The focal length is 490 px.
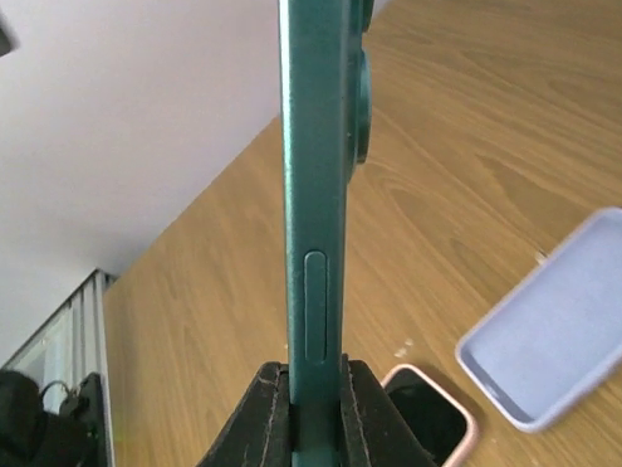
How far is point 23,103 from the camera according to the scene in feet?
2.086

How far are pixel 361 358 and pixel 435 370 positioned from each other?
6.7cm

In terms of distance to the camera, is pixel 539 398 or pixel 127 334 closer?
pixel 539 398

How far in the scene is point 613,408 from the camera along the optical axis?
279 mm

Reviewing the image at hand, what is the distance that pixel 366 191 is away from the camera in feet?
1.657

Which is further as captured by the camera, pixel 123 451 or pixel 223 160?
pixel 223 160

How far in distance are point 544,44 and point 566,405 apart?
0.336m

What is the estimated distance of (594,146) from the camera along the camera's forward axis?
372 mm

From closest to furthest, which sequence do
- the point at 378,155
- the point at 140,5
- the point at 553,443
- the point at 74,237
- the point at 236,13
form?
1. the point at 553,443
2. the point at 378,155
3. the point at 140,5
4. the point at 236,13
5. the point at 74,237

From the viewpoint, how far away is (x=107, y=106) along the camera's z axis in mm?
675

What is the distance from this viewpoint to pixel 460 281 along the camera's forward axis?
0.384 metres

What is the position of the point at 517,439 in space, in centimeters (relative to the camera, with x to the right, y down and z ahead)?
(12.6, 12.6, 30.2)

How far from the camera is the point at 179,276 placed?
64.8cm

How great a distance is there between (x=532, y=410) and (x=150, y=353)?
0.444 m

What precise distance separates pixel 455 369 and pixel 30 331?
0.744 meters

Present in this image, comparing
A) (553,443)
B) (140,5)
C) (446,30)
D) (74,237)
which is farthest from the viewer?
(74,237)

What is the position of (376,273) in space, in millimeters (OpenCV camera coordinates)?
(58, 36, 442)

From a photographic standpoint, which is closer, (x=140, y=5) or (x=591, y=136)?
(x=591, y=136)

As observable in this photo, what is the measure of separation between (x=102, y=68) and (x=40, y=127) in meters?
0.117

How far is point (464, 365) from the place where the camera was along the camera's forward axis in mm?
334

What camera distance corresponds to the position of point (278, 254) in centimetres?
54.2

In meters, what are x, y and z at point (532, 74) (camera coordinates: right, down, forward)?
(0.205, -0.147, 0.449)

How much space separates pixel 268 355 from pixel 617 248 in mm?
304
